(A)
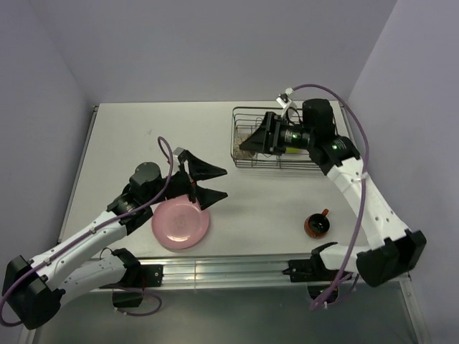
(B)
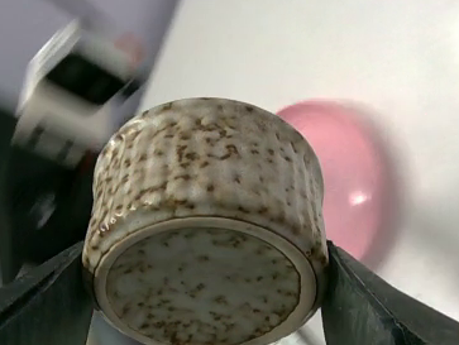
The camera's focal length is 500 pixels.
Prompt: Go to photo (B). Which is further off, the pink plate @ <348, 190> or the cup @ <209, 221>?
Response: The pink plate.

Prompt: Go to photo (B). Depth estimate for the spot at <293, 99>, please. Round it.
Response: 58 centimetres.

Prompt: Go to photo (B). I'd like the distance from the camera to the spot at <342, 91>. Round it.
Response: 53 centimetres.

